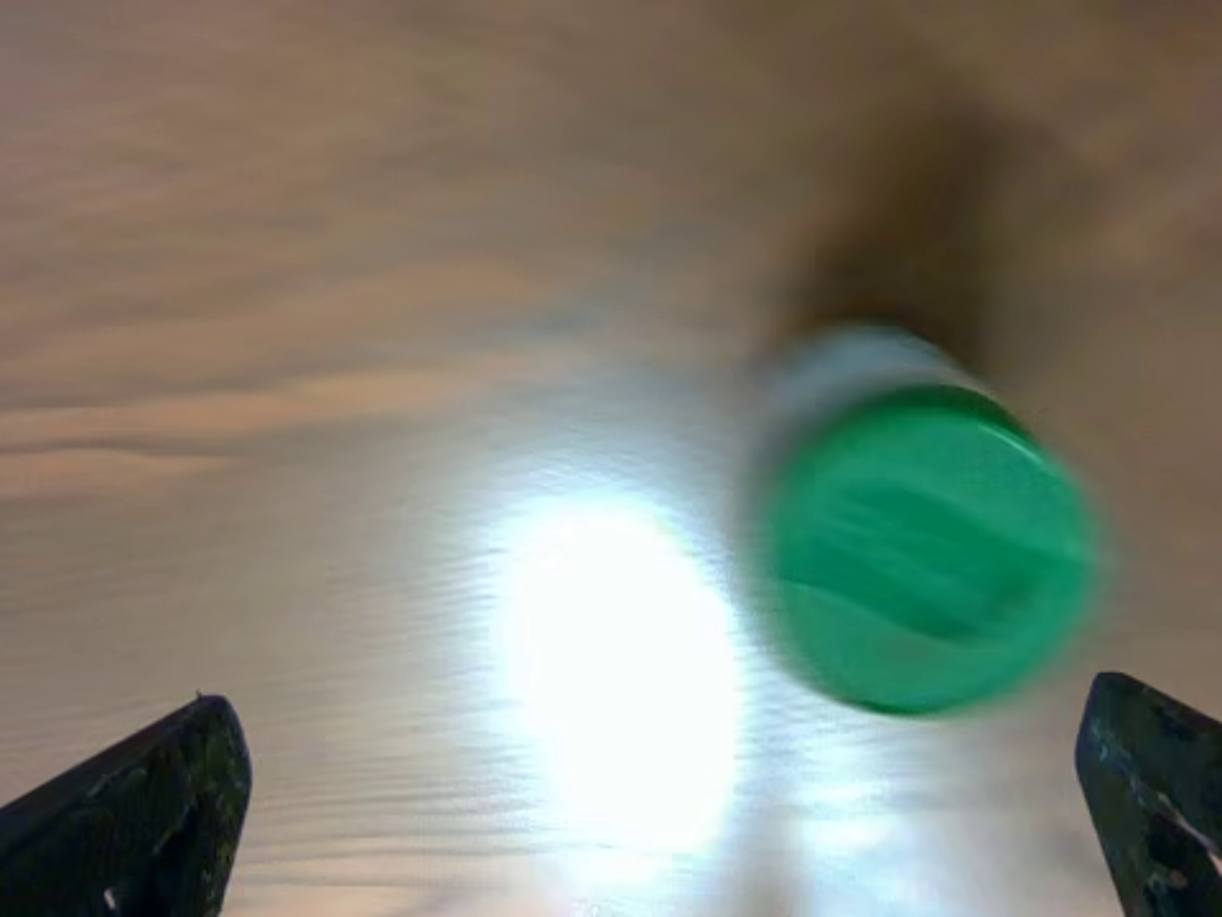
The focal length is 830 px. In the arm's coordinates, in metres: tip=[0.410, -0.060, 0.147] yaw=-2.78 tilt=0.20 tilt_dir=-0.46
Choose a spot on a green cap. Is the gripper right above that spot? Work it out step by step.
Green cap: pixel (933, 548)
Where the gripper would land: (719, 431)
Gap right in the picture ≈ 0.046 m
Gap up in the picture ≈ -0.002 m
Picture right, in the arm's axes = (cos(yaw), sin(yaw)) = (cos(-2.78), sin(-2.78)) = (-0.935, -0.354)
Picture up, in the arm's axes = (-sin(yaw), cos(yaw)) = (0.354, -0.935)
Move = gap right × picture right + gap up × picture up = 0.046 × (-0.935, -0.354) + (-0.002) × (0.354, -0.935) = (-0.044, -0.014) m
New position = tip + move = (0.410, -0.060) + (-0.044, -0.014) = (0.366, -0.074) m
Distance to move = √((-0.044)² + (-0.014)²) = 0.046 m
Lined up (within 0.02 m)? 0.046 ≥ 0.02, so no
